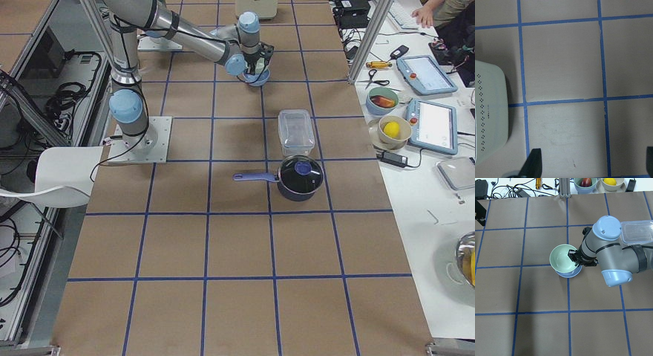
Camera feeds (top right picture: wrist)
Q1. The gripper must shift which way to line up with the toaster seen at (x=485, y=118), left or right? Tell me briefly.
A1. That's left.

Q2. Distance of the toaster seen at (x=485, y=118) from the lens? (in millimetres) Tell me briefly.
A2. That's 391 millimetres.

